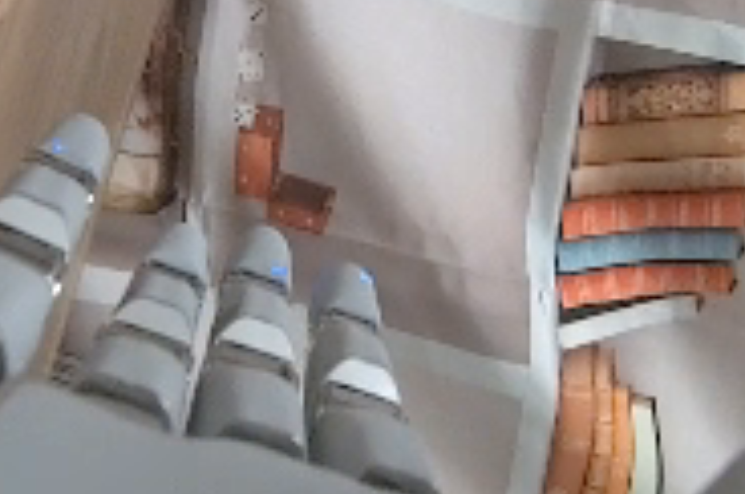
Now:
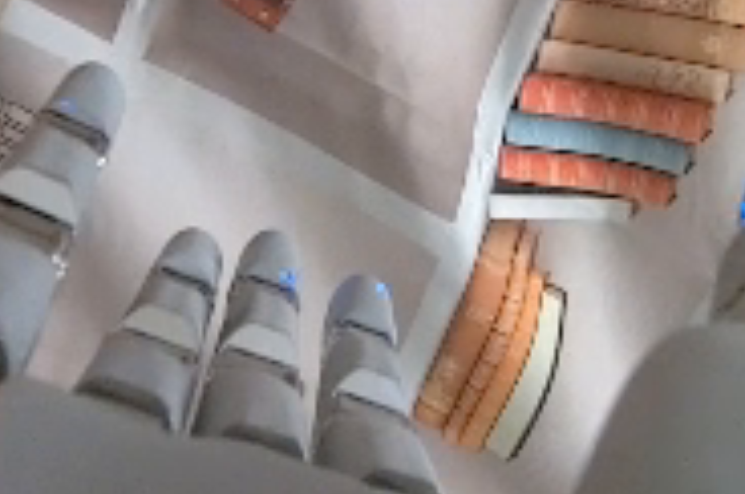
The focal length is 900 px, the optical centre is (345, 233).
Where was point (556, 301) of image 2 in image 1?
[646, 410]
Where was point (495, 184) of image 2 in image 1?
[560, 315]
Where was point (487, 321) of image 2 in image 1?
[585, 448]
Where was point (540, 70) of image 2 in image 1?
[576, 198]
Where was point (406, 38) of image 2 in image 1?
[445, 206]
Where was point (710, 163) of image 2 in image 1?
out of view
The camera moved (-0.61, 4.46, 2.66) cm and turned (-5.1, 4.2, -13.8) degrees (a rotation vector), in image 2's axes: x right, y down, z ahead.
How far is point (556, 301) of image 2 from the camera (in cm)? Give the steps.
Same point in image 1: (646, 410)
Lens distortion: small, but non-square pixels can throw off triangulation
Depth by eye: about 49.8 cm
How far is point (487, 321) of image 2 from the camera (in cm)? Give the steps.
Same point in image 1: (585, 448)
Lens distortion: small, but non-square pixels can throw off triangulation
Depth by eye: about 48.7 cm
